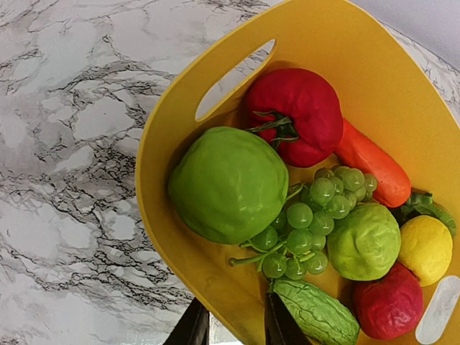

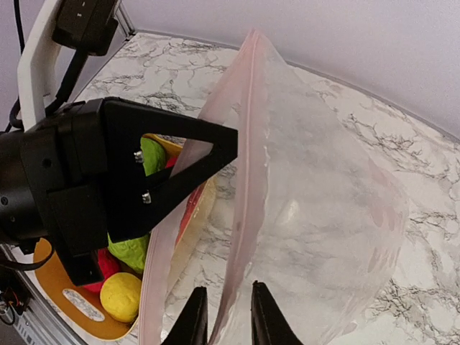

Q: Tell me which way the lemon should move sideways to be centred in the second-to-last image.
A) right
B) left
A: B) left
